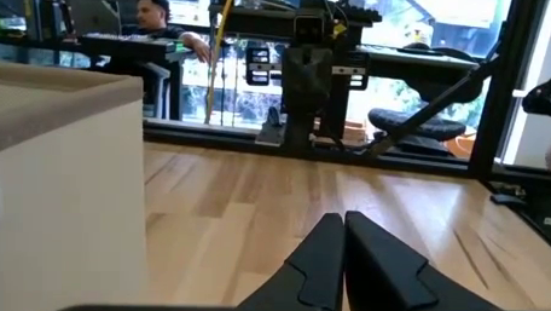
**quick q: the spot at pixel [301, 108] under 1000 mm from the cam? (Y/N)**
Y

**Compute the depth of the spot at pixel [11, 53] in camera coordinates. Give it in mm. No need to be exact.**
I'd say 2477 mm.

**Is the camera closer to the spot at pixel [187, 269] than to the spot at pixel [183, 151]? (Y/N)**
Y

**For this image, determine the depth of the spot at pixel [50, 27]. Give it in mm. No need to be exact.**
That's 2182 mm.

